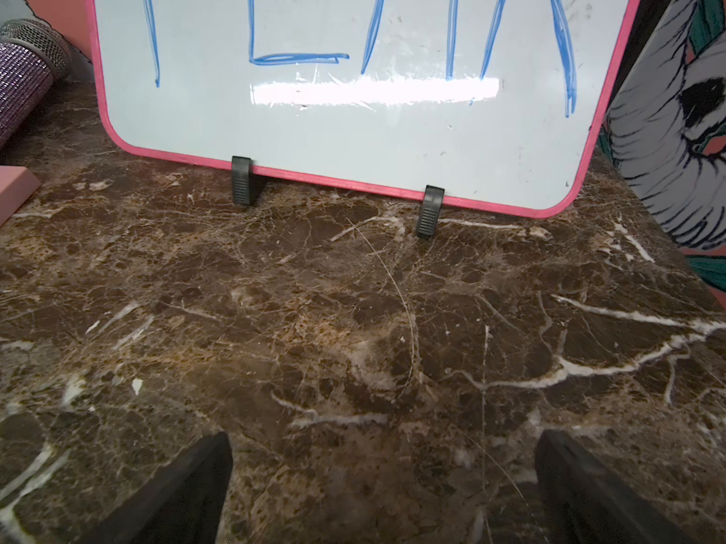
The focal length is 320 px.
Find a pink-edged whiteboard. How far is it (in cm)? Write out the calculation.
Position in the image: (374, 87)
Edge pixels: (98, 100), (607, 100)
Apparent size = 607 - 98 = 509 px
Actual size ≈ 34.6 cm
Depth = focal length * actual size / apparent size = 320 * 34.6 / 509 = 21.8 cm
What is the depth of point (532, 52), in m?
0.19
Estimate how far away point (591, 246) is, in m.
0.24
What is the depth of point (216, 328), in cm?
18.2
